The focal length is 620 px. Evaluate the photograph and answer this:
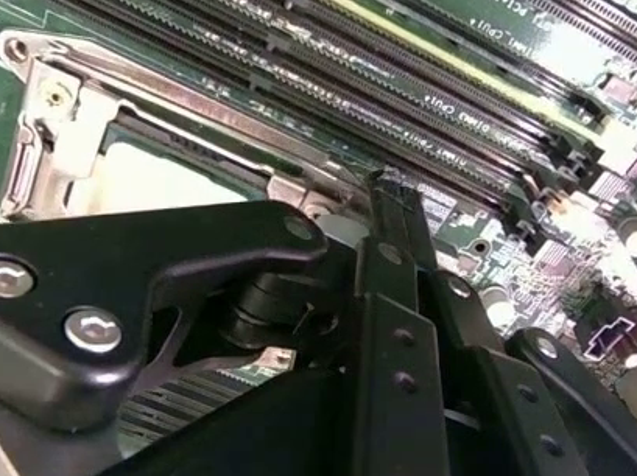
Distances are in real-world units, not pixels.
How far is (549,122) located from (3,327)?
0.123 metres

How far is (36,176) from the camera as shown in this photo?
0.158m

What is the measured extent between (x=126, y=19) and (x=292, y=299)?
77mm

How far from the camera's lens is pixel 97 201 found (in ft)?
0.512

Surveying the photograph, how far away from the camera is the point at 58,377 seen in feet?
0.219

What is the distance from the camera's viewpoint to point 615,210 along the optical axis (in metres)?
0.158

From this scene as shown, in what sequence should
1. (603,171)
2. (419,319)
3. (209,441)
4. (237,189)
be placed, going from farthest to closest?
(237,189) > (603,171) > (419,319) > (209,441)

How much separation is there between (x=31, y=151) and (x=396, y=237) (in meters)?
0.093

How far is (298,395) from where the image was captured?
0.082 meters

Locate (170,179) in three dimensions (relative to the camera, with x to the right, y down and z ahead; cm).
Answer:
(-3.6, -1.4, 15.4)

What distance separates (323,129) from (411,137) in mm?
22

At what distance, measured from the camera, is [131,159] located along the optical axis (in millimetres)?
152

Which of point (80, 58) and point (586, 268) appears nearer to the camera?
point (80, 58)

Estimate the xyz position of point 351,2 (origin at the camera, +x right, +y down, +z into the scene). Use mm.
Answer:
(7, -52, 136)

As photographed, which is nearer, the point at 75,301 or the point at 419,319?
the point at 75,301

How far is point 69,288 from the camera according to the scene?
0.077m

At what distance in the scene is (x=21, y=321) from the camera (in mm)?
69

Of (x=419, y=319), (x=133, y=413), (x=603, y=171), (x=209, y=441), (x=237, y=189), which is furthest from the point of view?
(x=133, y=413)

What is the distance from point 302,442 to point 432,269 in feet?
0.213

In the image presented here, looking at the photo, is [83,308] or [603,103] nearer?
[83,308]

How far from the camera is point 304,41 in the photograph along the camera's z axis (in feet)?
0.460

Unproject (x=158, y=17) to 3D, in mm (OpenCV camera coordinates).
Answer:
(-36, -49, 140)

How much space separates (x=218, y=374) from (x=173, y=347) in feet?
0.306
